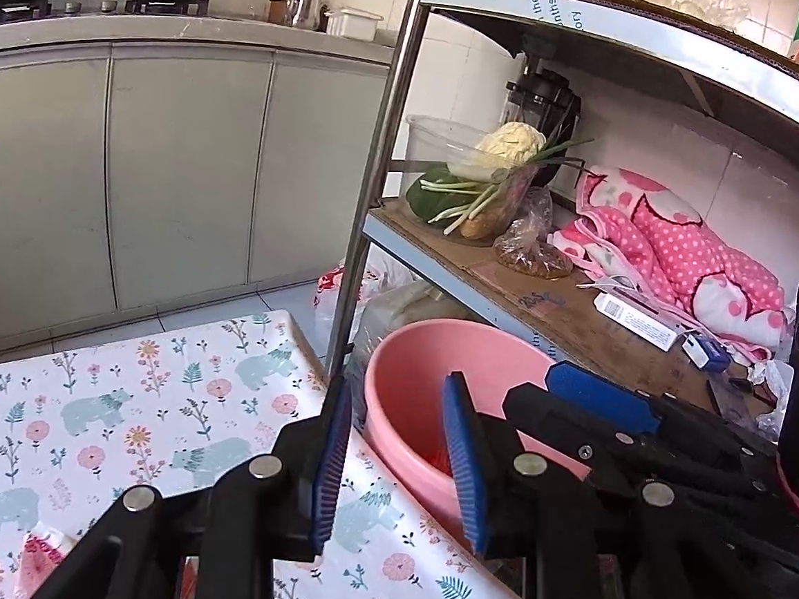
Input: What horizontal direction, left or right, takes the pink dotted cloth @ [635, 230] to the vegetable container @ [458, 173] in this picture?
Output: left
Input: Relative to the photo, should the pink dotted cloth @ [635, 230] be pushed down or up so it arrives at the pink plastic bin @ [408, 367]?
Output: down
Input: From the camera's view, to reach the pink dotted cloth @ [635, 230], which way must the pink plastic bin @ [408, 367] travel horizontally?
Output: right
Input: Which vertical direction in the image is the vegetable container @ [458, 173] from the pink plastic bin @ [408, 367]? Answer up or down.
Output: up
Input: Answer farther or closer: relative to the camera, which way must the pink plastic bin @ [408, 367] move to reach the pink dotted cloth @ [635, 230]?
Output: farther
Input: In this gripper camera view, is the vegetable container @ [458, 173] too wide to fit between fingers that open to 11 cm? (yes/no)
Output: yes
